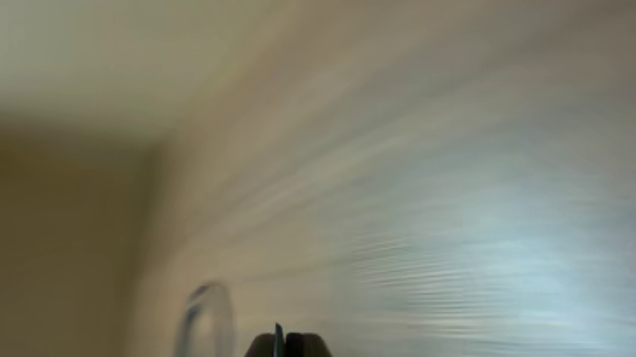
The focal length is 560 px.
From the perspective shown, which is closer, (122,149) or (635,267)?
(635,267)

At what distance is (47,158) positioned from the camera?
1.114m

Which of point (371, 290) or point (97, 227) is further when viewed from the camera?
point (97, 227)

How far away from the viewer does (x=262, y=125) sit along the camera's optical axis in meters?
0.624

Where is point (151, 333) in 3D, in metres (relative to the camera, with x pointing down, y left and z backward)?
(0.248, 0.267, -0.899)

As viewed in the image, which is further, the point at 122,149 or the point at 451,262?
the point at 122,149

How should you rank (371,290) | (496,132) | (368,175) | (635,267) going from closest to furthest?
(635,267) < (496,132) < (371,290) < (368,175)

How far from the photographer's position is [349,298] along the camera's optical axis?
0.414m

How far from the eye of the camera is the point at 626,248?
240mm

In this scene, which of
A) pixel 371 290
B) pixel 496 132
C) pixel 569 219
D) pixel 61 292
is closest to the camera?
pixel 569 219

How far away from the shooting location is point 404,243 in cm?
37.0

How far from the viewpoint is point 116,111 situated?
3.283 ft

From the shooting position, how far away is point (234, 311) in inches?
23.69

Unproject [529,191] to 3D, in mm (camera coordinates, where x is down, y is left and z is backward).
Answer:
(6, -106, -288)

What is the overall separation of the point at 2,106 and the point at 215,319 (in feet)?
2.124

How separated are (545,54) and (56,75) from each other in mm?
805

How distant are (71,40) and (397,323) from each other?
0.644 metres

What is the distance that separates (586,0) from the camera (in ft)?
0.903

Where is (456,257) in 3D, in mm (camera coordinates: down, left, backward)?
(45, -78, -326)

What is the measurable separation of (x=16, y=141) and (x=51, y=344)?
15.92 inches

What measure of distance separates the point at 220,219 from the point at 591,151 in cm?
50.2

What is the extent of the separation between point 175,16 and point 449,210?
0.507m

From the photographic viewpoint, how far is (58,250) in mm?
1087
